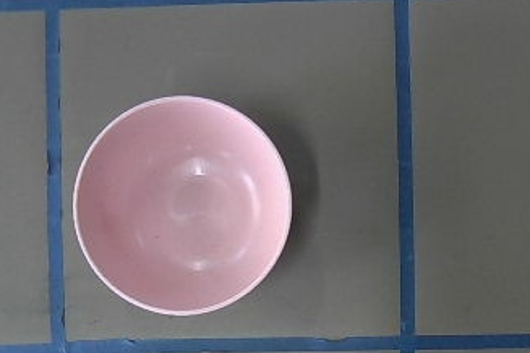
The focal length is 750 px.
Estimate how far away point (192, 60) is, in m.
0.513
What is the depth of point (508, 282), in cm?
50.6
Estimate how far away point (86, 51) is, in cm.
51.6
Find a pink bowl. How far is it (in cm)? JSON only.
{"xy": [182, 201], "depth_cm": 50.8}
